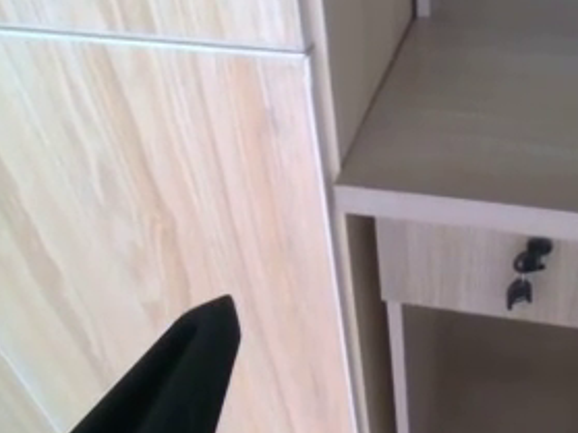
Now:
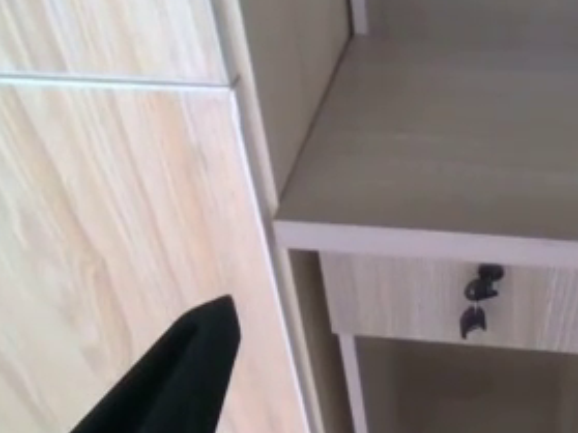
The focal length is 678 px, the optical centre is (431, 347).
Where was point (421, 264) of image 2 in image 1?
[473, 235]
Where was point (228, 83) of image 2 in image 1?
[304, 50]
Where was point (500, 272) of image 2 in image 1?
[549, 246]
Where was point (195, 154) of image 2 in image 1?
[267, 117]
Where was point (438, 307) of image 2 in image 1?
[486, 278]
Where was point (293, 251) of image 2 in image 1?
[350, 216]
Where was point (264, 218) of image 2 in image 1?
[326, 183]
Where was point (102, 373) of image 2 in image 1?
[160, 329]
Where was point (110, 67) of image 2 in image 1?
[196, 30]
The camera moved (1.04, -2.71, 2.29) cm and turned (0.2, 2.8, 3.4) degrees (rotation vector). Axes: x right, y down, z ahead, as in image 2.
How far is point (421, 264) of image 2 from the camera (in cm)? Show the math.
Match in image 1: (473, 235)
Lens distortion: small
Corrected for the turn = (473, 235) rotated by (-0.2, -2.8, -3.4) degrees = (433, 236)
Disparity in y = 236 - 264 = -28 px
Pixels from centre = 236 - 347 = -111 px
Depth = (focal length × move down - pixels from centre × move ahead) / disparity = (678 × (-2.71) - (-111) × 2.29) / (-28) = (-1837.38 - (-254.19)) / (-28) = -1583.19 / (-28) = 56.5 cm
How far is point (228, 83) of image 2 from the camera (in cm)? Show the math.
Match in image 1: (304, 50)
Lens distortion: small
Corrected for the turn = (304, 50) rotated by (-0.2, -2.8, -3.4) degrees = (252, 59)
Disparity in x = 252 - 228 = 24 px
Pixels from centre = 252 - 431 = -179 px
Depth = (focal length × move right - pixels from centre × move ahead) / disparity = (678 × 1.04 - (-179) × 2.29) / 24 = (705.12 - (-409.91)) / 24 = 1115.03 / 24 = 46.5 cm
